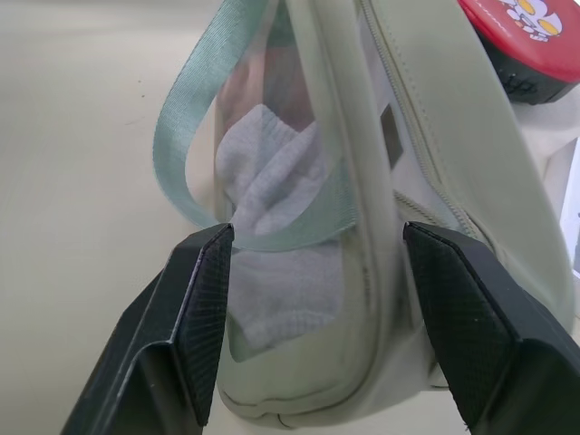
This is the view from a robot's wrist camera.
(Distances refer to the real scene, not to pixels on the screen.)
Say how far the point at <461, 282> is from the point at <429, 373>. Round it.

~4 cm

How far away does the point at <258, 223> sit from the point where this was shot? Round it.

~18 cm

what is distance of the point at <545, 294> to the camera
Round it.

~10 cm

